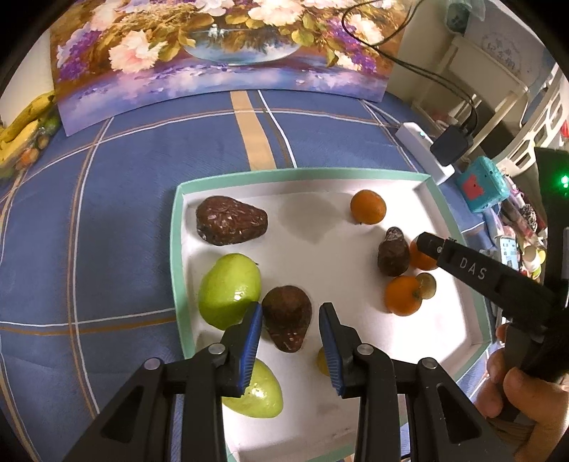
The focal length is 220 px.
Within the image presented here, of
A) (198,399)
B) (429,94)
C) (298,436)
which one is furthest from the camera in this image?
(429,94)

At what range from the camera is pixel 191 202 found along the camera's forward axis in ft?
0.541

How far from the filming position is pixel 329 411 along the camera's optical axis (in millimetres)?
134

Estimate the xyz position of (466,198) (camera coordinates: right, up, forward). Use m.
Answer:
(0.315, 0.091, 0.283)

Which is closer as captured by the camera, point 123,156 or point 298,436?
point 298,436

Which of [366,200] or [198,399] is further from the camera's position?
[366,200]

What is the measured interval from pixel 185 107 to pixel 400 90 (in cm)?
51.5

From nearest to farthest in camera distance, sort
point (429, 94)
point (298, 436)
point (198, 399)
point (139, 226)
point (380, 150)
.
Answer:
point (198, 399) < point (298, 436) < point (139, 226) < point (380, 150) < point (429, 94)

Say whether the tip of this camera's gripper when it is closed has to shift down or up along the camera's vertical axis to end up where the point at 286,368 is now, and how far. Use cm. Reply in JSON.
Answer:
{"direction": "down", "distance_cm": 5.1}

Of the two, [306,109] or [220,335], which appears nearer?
[220,335]

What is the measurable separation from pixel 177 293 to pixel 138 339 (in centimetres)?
5.9

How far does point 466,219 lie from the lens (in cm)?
26.3

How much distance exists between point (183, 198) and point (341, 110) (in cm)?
28.3

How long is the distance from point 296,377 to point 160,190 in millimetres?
196

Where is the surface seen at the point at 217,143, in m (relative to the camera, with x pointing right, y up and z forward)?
(-0.075, 0.113, 0.204)

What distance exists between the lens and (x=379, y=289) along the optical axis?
0.182 meters

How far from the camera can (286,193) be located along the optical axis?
19.8 centimetres

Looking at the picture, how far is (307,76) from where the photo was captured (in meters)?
0.271

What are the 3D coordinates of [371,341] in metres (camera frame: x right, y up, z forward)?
(0.070, -0.077, 0.161)

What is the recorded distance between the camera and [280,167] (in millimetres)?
205

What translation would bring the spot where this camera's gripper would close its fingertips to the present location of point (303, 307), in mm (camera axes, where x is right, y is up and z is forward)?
(9, 2, -10)

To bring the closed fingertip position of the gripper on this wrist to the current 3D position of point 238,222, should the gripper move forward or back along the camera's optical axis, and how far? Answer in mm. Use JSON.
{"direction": "forward", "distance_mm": 21}

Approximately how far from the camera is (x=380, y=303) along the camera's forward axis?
0.579 feet

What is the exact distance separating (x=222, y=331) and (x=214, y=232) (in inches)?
2.77

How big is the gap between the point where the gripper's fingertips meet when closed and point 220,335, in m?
0.055

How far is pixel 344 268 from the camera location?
182 millimetres

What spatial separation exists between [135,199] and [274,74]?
0.269 metres
